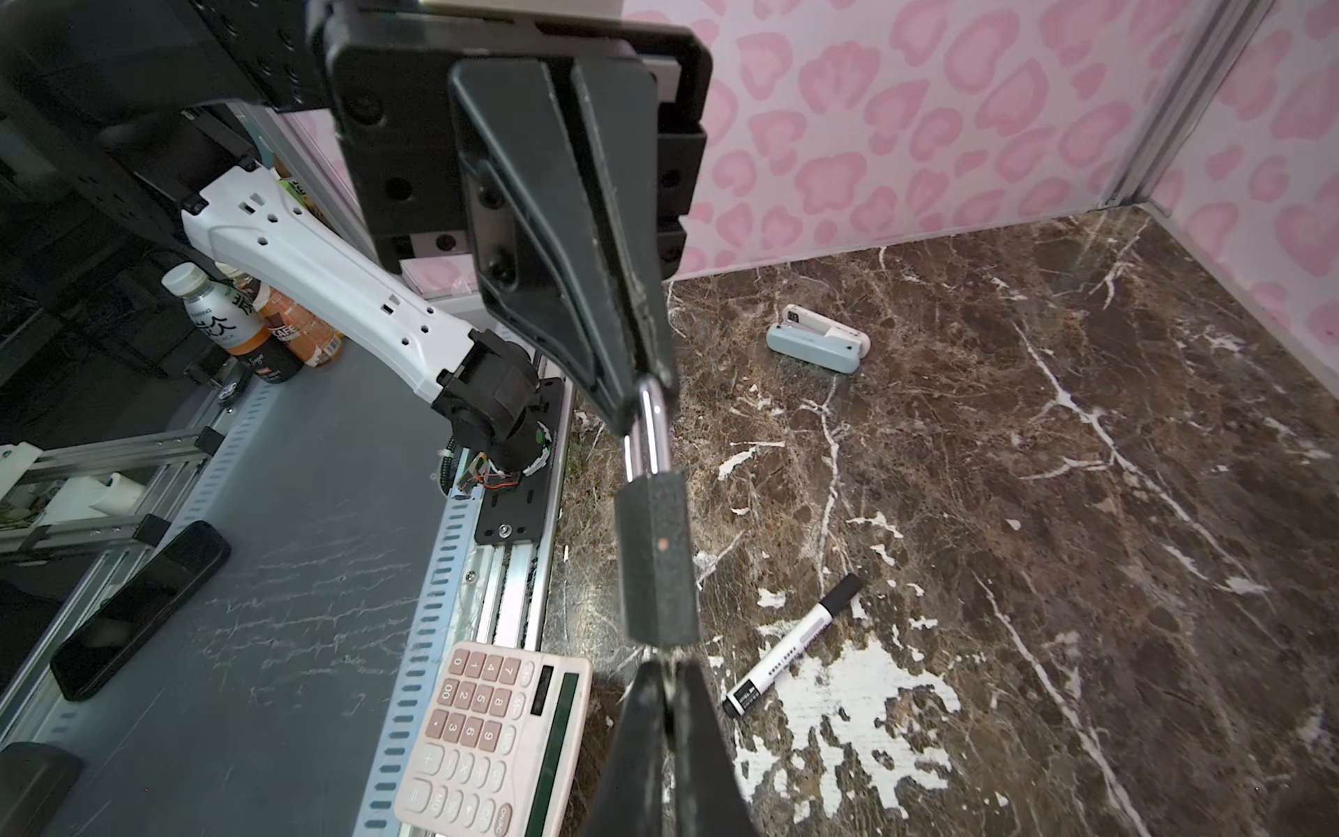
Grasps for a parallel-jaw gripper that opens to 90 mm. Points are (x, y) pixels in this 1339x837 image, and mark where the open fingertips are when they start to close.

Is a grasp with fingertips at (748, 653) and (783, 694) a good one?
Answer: Yes

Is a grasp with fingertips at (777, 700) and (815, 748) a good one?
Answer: No

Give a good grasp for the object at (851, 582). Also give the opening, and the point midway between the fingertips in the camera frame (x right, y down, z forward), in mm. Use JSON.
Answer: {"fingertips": [[778, 624], [813, 666]], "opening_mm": 38, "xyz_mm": [102, 168, 374]}

